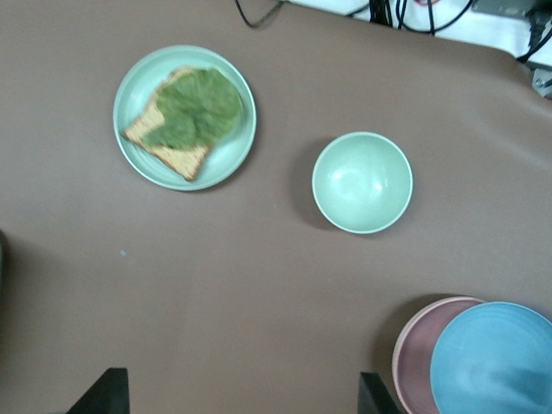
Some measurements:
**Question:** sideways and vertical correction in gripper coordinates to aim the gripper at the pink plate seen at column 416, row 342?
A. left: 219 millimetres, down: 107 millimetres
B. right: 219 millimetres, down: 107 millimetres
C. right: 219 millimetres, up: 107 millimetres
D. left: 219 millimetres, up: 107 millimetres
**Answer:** B

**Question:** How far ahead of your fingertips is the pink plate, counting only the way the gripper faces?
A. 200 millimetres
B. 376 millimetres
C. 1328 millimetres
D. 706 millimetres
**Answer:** B

